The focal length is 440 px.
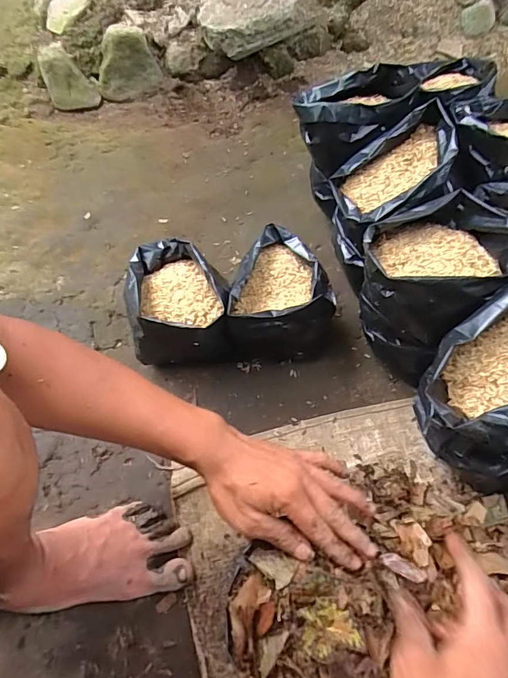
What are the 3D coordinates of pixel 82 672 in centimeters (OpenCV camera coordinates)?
(-17.0, 33.4, 47.8)

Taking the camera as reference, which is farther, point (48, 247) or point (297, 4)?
point (297, 4)

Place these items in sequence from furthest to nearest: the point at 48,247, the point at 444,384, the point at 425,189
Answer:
the point at 48,247, the point at 425,189, the point at 444,384

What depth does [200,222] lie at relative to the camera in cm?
75.3

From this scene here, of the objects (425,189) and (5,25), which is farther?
(5,25)

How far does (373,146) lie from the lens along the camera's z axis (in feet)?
1.865

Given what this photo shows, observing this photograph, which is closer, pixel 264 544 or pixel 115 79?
pixel 264 544

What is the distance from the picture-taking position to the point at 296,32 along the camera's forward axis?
852mm

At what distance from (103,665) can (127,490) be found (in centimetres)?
17.0

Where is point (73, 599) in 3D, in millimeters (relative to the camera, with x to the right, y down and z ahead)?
(-180, 261, 477)

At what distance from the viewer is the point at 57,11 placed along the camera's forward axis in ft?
2.927

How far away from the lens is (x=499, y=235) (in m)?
0.476

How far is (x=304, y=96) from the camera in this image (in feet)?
2.082

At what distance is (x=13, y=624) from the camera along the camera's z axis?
49.9 centimetres

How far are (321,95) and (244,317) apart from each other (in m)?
0.383

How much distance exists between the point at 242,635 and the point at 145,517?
0.202 meters

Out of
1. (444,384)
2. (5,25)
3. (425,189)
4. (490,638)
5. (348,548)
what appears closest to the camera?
(490,638)

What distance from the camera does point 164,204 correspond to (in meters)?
0.762

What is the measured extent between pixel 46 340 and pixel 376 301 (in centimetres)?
35.6

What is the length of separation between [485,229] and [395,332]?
0.158m

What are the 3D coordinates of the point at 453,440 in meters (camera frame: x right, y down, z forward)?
(0.217, 0.108, 0.472)

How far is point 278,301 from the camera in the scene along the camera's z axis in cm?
58.1

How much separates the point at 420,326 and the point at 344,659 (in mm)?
327
